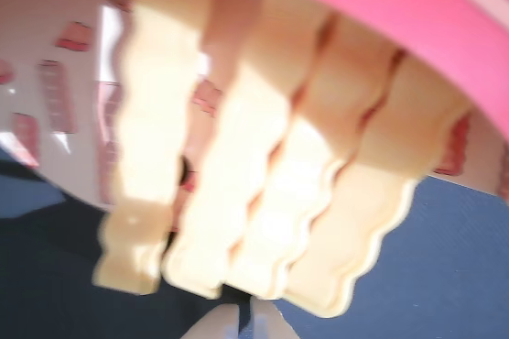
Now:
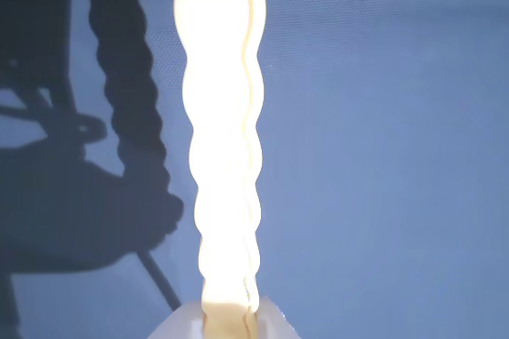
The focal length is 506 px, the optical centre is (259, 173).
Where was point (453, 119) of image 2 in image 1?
out of view
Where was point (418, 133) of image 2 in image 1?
out of view
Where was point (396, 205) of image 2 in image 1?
out of view
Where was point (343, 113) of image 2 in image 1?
out of view
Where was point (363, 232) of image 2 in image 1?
out of view
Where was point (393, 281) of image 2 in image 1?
out of view
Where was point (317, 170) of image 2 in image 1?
out of view
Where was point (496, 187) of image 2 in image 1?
out of view
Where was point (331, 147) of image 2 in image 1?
out of view
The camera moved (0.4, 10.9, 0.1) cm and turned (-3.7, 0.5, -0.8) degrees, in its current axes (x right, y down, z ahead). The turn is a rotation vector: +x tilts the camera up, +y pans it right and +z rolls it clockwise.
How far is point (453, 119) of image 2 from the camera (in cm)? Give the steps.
Match in image 1: out of view, so can't triangulate
Estimated depth: about 16.4 cm
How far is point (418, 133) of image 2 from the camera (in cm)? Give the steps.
Match in image 1: out of view, so can't triangulate
Estimated depth: about 16.5 cm
